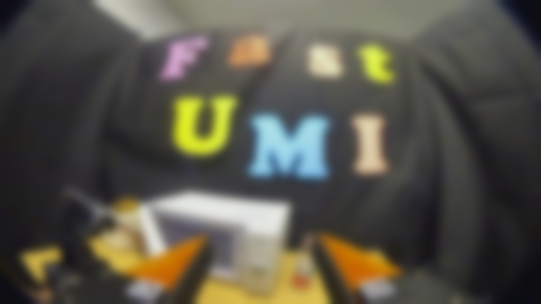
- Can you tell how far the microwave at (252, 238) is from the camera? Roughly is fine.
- 42 cm
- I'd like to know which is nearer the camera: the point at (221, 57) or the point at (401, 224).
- the point at (401, 224)
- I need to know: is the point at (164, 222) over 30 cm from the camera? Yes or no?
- yes
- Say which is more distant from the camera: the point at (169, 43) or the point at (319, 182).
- the point at (169, 43)
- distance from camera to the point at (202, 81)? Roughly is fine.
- 97 cm
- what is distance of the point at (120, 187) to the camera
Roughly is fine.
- 89 cm
